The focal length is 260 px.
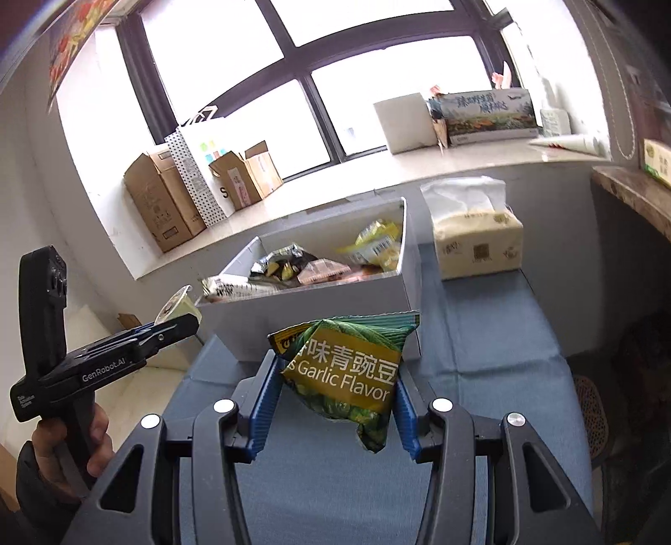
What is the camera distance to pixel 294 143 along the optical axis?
3.080ft

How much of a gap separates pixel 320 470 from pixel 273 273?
0.27 metres

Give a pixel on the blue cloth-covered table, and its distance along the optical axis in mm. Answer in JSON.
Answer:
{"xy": [495, 336], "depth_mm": 253}

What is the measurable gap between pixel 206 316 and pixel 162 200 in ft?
2.33

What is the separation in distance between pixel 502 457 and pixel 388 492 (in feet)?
0.57

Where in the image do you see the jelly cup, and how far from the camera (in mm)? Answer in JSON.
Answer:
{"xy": [174, 306], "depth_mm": 188}

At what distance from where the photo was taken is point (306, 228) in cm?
44.2

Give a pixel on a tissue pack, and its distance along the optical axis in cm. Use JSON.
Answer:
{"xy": [476, 235], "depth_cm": 30.6}

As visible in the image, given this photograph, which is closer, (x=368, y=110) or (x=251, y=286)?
(x=251, y=286)

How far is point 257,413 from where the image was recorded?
2.83 inches

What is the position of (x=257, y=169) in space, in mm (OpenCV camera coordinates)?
(-264, -436, 835)

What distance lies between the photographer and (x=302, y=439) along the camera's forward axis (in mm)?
246

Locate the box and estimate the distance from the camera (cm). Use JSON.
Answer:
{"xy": [336, 302], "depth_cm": 25.3}

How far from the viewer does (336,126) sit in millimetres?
864

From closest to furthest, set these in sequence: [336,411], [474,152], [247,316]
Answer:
[336,411] → [247,316] → [474,152]

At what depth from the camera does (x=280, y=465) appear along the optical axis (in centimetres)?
22.5

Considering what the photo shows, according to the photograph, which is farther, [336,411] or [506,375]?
[506,375]

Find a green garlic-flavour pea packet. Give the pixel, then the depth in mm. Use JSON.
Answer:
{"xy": [350, 371], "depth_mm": 93}

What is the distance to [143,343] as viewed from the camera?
0.447 feet

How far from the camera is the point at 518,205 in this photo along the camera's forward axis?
1.210 feet

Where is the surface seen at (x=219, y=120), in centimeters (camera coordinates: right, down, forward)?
(-46.9, -71.6, 84.2)

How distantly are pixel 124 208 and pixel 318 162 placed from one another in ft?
2.72
